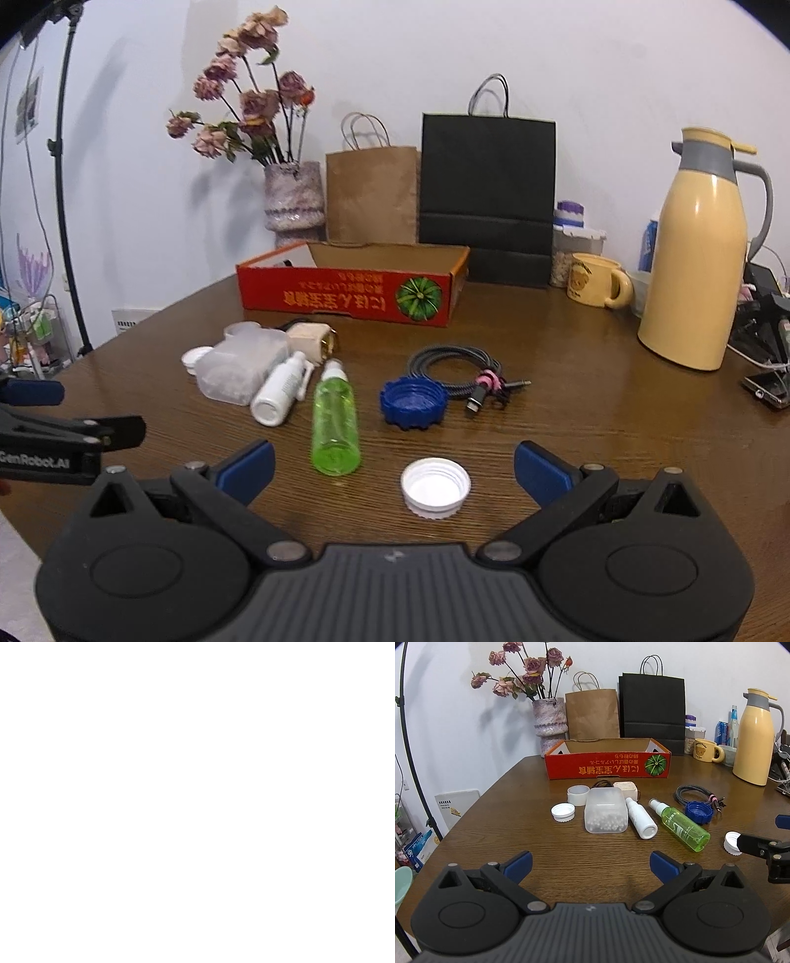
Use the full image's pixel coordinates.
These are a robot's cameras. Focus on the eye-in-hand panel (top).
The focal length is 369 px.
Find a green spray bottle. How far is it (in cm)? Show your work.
Pixel: (335, 424)
Edges: (312, 417), (357, 417)
Apparent span = 357 − 312 = 45 px
True span ≈ 3.3 cm
Distance = focal length × true span ÷ apparent span = 369 × 3.3 ÷ 45 = 27.1 cm
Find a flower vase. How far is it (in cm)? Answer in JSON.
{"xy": [293, 202], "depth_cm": 70.0}
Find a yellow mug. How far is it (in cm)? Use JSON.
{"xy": [598, 286], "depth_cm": 56.4}
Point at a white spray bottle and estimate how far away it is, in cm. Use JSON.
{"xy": [278, 389], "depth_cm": 29.1}
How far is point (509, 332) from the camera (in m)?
0.467
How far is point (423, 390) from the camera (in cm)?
31.6
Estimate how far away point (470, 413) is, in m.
0.309
